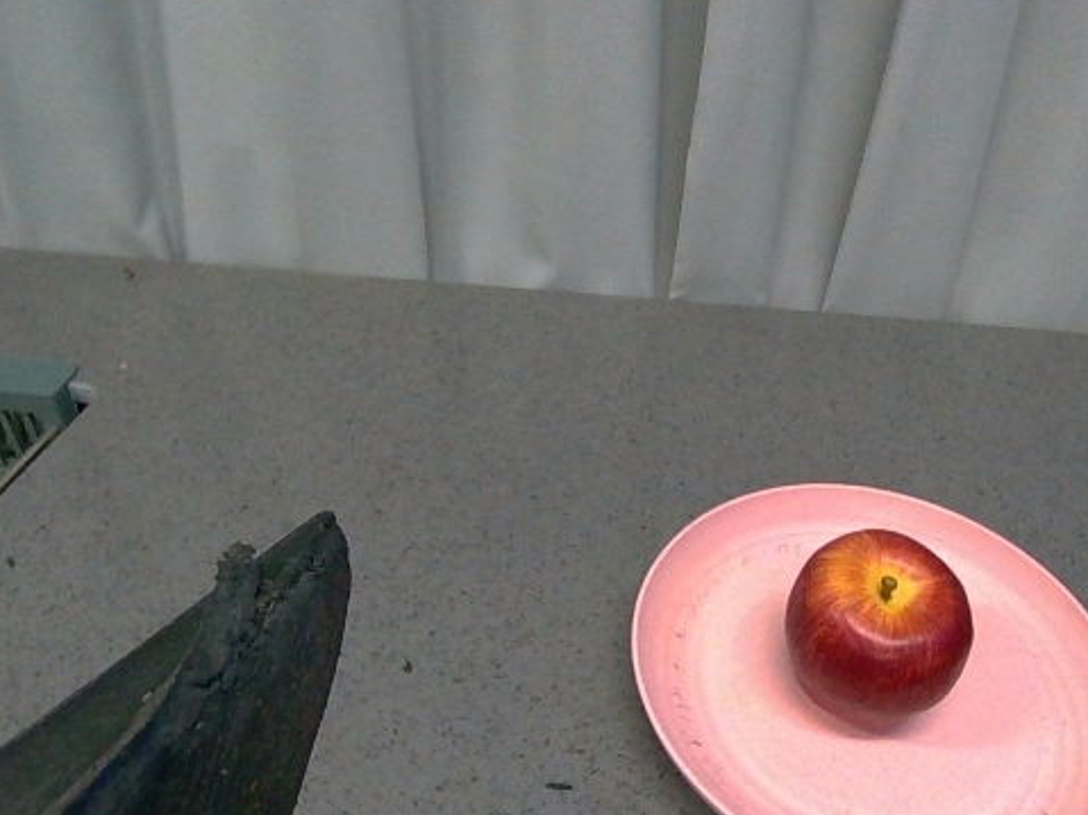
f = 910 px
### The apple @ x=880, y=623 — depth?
0.375 meters

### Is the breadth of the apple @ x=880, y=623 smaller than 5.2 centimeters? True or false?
false

